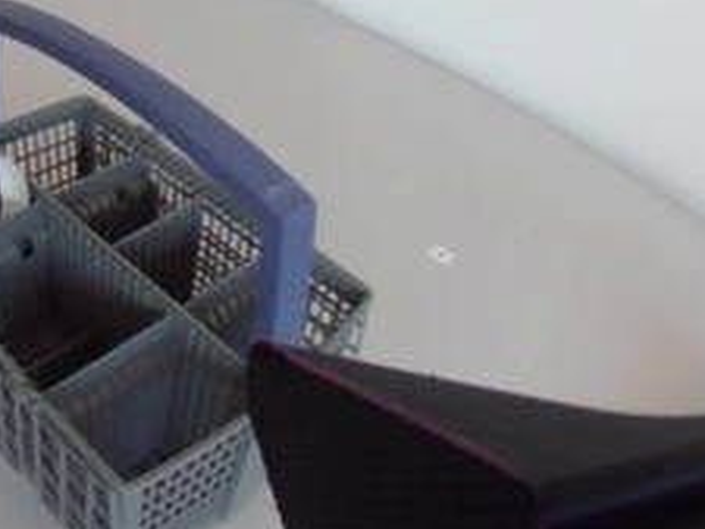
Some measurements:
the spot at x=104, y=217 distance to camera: 37.2 cm
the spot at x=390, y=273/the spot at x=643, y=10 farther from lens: The spot at x=643, y=10
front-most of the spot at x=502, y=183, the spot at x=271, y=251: The spot at x=271, y=251
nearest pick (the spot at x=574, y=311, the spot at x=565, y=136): The spot at x=574, y=311
